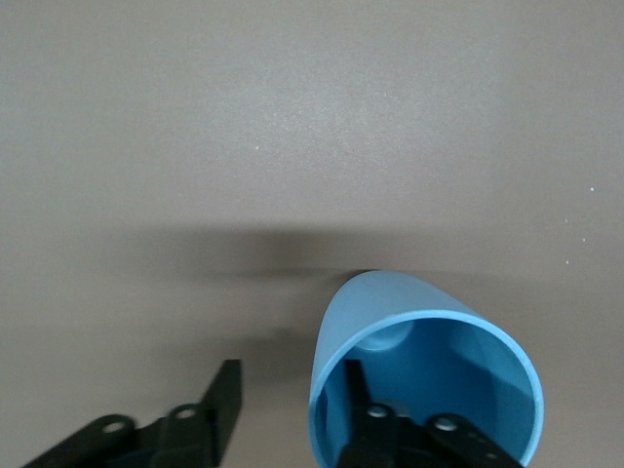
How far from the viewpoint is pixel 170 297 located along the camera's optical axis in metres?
0.21

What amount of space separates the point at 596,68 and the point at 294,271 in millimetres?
189

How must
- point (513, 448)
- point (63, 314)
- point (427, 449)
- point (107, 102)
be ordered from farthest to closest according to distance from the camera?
1. point (63, 314)
2. point (107, 102)
3. point (513, 448)
4. point (427, 449)

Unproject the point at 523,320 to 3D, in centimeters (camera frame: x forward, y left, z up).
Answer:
(21.9, -12.1, -4.8)

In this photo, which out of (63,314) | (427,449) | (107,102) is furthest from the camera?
(63,314)

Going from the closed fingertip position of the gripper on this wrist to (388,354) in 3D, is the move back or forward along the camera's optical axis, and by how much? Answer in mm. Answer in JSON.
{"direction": "forward", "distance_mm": 46}

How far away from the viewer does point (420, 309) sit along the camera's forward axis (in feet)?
0.42

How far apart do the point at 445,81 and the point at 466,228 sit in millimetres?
79

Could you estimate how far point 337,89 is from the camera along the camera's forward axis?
0.19m

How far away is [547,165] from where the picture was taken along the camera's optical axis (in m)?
0.20

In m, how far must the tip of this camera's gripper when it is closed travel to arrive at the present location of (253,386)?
0.07

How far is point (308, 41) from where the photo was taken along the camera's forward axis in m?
0.19

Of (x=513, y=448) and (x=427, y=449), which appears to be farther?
(x=513, y=448)

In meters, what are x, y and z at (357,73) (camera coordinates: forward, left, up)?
(0.192, -0.022, 0.084)

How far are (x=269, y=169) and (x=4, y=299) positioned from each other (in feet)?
0.55

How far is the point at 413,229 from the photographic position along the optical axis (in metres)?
0.21

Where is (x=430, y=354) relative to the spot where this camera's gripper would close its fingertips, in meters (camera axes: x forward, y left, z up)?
(0.026, -0.069, 0.004)

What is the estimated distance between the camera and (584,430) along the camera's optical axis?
0.761 ft

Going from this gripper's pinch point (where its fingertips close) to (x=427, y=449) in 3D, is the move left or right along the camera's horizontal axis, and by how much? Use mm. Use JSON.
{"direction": "right", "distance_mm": 42}

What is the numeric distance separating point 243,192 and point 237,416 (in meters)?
0.11

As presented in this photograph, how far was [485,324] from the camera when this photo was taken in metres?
0.12

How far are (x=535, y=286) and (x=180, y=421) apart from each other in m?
0.20

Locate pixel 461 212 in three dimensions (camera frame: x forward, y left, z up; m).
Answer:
(0.206, -0.080, 0.014)

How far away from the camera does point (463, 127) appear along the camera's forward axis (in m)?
0.20

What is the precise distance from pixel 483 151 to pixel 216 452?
7.30 inches

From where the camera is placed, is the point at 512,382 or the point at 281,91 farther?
the point at 281,91
